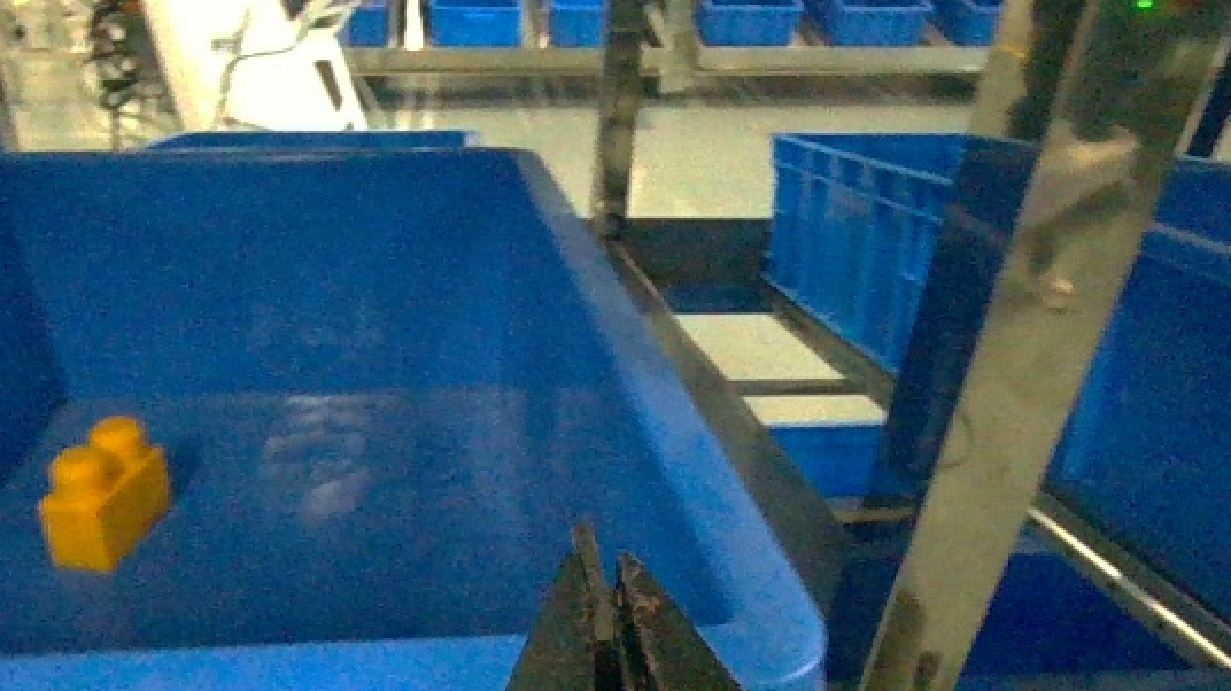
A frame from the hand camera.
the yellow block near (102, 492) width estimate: 73 millimeters.
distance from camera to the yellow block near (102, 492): 459 millimeters.
